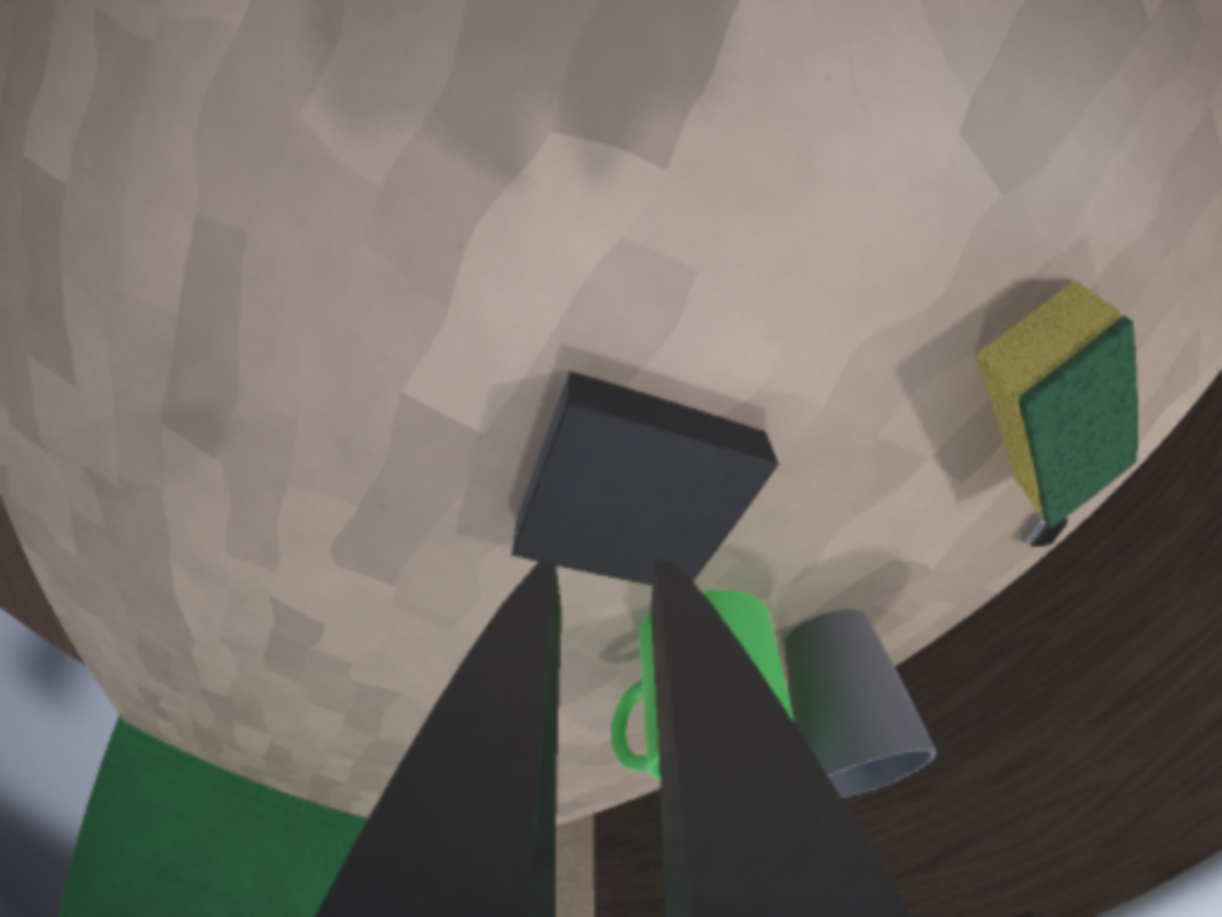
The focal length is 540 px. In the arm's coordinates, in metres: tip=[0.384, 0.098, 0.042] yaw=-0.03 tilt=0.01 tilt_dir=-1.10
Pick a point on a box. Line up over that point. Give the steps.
Box: pixel (636, 483)
Spot straight below the gripper: (601, 326)
Gap right in the picture ≈ 0.012 m
Gap up in the picture ≈ -0.053 m
Picture right, in the arm's axes = (cos(yaw), sin(yaw)) = (cos(-0.03), sin(-0.03)) = (1.000, -0.030)
Picture up, in the arm's axes = (-sin(yaw), cos(yaw)) = (0.030, 1.000)
Move = gap right × picture right + gap up × picture up = 0.012 × (1.000, -0.030) + (-0.053) × (0.030, 1.000) = (0.010, -0.053) m
New position = tip + move = (0.384, 0.098) + (0.010, -0.053) = (0.394, 0.045) m
Length of the move = √(0.010² + (-0.053)²) = 0.054 m
Lined up already (within 0.02 m)? 0.054 ≥ 0.02, so no
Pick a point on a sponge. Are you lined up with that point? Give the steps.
Sponge: pixel (1065, 399)
Spot straight below the gripper: (601, 326)
Gap right in the picture ≈ 0.174 m
Gap up in the picture ≈ -0.001 m
Picture right, in the arm's axes = (cos(yaw), sin(yaw)) = (cos(-0.03), sin(-0.03)) = (1.000, -0.030)
Picture up, in the arm's axes = (-sin(yaw), cos(yaw)) = (0.030, 1.000)
Move = gap right × picture right + gap up × picture up = 0.174 × (1.000, -0.030) + (-0.001) × (0.030, 1.000) = (0.174, -0.006) m
New position = tip + move = (0.384, 0.098) + (0.174, -0.006) = (0.558, 0.092) m
Length of the move = √(0.174² + (-0.006)²) = 0.174 m
Lined up (within 0.02 m)? 0.174 ≥ 0.02, so no
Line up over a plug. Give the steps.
Plug: pixel (1041, 533)
Spot straight below the gripper: (601, 326)
Gap right in the picture ≈ 0.261 m
Gap up in the picture ≈ -0.113 m
Picture right, in the arm's axes = (cos(yaw), sin(yaw)) = (cos(-0.03), sin(-0.03)) = (1.000, -0.030)
Picture up, in the arm's axes = (-sin(yaw), cos(yaw)) = (0.030, 1.000)
Move = gap right × picture right + gap up × picture up = 0.261 × (1.000, -0.030) + (-0.113) × (0.030, 1.000) = (0.258, -0.121) m
New position = tip + move = (0.384, 0.098) + (0.258, -0.121) = (0.642, -0.023) m
Length of the move = √(0.258² + (-0.121)²) = 0.285 m
Lined up already (within 0.02 m)? 0.285 ≥ 0.02, so no
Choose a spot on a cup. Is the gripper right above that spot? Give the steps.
Cup: pixel (853, 703)
Spot straight below the gripper: (601, 326)
Gap right in the picture ≈ 0.128 m
Gap up in the picture ≈ -0.173 m
Picture right, in the arm's axes = (cos(yaw), sin(yaw)) = (cos(-0.03), sin(-0.03)) = (1.000, -0.030)
Picture up, in the arm's axes = (-sin(yaw), cos(yaw)) = (0.030, 1.000)
Move = gap right × picture right + gap up × picture up = 0.128 × (1.000, -0.030) + (-0.173) × (0.030, 1.000) = (0.123, -0.177) m
New position = tip + move = (0.384, 0.098) + (0.123, -0.177) = (0.507, -0.079) m
Length of the move = √(0.123² + (-0.177)²) = 0.216 m
Lined up (within 0.02 m)? 0.216 ≥ 0.02, so no
